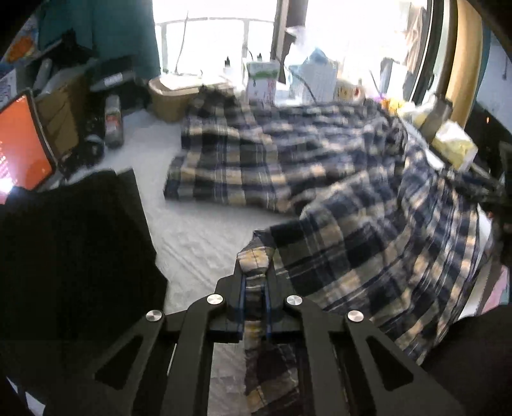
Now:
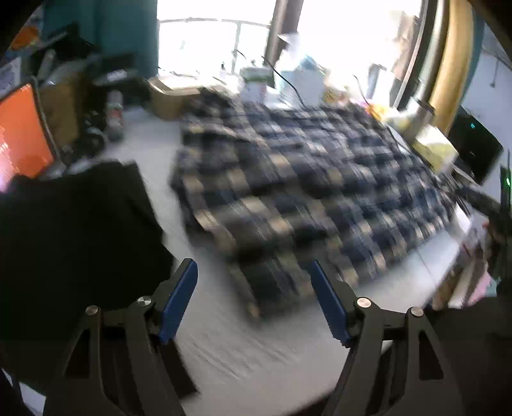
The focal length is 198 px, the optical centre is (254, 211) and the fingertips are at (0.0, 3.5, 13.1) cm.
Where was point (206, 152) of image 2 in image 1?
[206, 155]
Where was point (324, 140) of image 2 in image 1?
[339, 137]
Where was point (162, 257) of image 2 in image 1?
[153, 279]
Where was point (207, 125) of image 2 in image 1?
[208, 125]
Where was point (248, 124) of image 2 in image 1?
[255, 122]
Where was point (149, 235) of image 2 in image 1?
[142, 252]
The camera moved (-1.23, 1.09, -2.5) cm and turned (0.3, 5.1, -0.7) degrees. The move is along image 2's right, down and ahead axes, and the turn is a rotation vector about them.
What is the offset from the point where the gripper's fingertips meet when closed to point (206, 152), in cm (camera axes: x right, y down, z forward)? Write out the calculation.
In image 1: (206, 155)
Lens distortion: small
Without the rotation = (206, 155) rotated by (-0.3, -5.1, 0.7) degrees = (188, 154)
Parallax in x = 188 − 206 = -18 px
Pixels from centre = 188 − 254 = -66 px
Depth = (focal length × move right − pixels from centre × move ahead) / parallax = (198 × (-1.23) − (-66) × (-2.5)) / (-18) = (-243.54 − 165) / (-18) = -408.54 / (-18) = 22.7 cm
Right of the camera ≈ -5.8 cm
Down from the camera ≈ -7.2 cm
From the fingertips = (right, down, depth) − fingertips = (-5.8, -7.2, 22.7) − (0.0, 3.5, 13.1) = (-5.8, -10.7, 9.6) cm
Between the fingers? no
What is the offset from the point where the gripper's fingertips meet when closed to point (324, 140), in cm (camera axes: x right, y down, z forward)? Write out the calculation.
In image 1: (339, 137)
Lens distortion: too large to triangulate
Depth ≈ 30.1 cm
Right of the camera ≈ 11.8 cm
Down from the camera ≈ -12.0 cm
From the fingertips = (right, down, depth) − fingertips = (11.8, -12.0, 30.1) − (0.0, 3.5, 13.1) = (11.8, -15.5, 17.0) cm
Between the fingers? no
